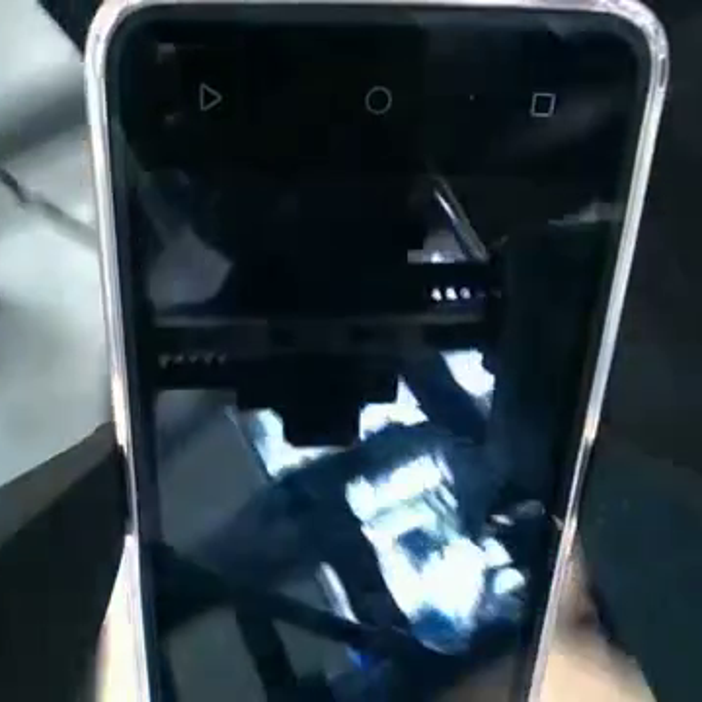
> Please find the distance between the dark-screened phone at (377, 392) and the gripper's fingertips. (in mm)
21 mm
